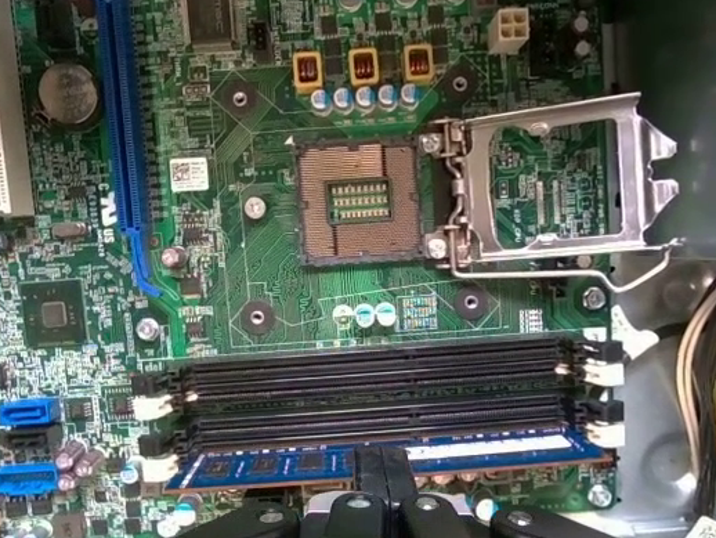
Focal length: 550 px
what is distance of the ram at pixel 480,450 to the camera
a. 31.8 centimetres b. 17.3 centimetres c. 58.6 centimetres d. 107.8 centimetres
b
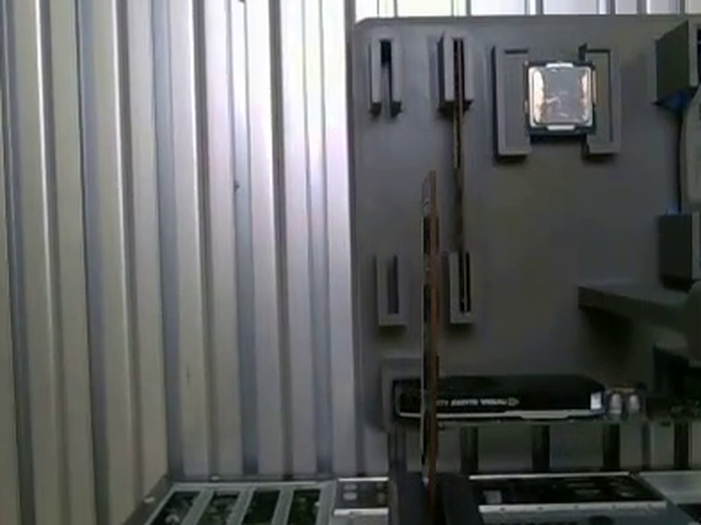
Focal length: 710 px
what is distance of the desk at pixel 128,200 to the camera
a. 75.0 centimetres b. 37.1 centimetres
b
